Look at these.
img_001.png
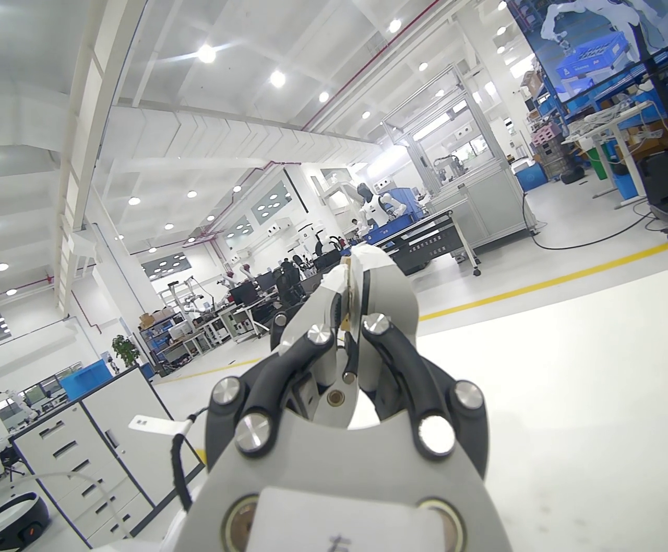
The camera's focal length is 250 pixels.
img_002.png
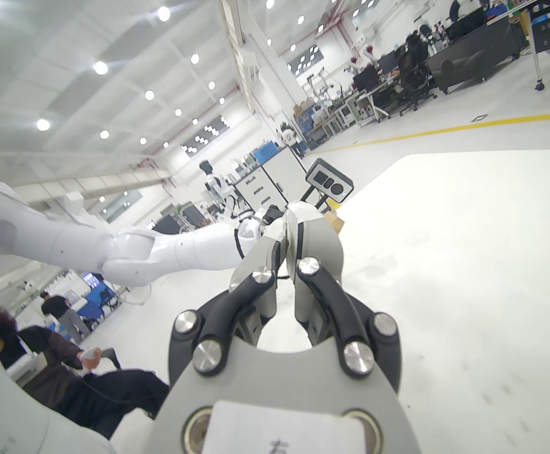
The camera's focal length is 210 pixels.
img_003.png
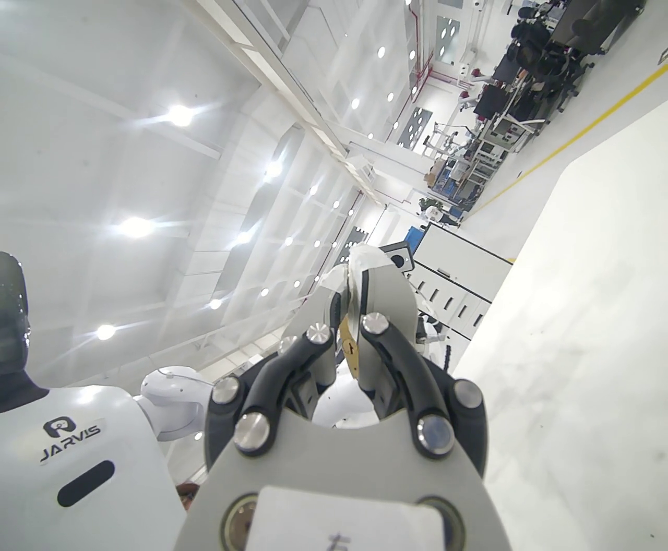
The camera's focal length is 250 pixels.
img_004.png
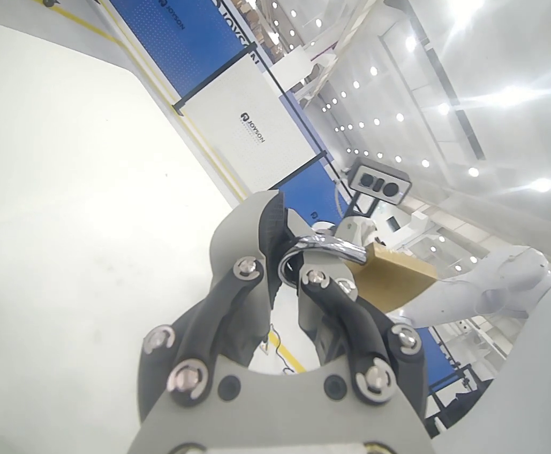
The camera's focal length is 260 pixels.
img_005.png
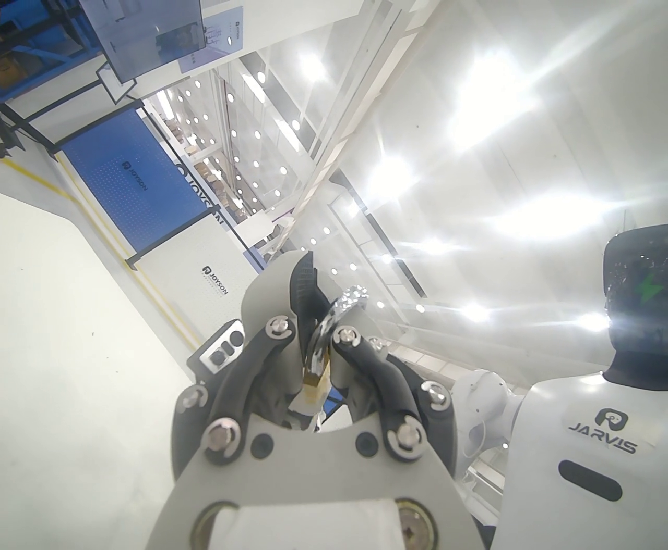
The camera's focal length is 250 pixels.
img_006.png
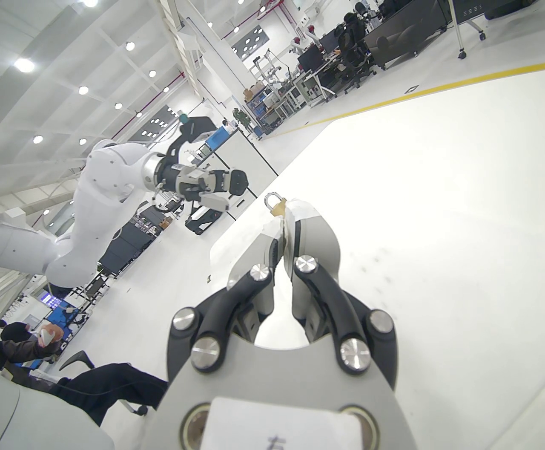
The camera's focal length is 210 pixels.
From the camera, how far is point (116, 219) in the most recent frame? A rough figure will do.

0.4 metres

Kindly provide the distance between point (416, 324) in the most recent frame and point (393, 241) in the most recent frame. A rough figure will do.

0.1 metres

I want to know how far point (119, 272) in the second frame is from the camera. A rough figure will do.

0.5 metres

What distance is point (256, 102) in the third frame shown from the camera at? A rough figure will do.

3.6 metres

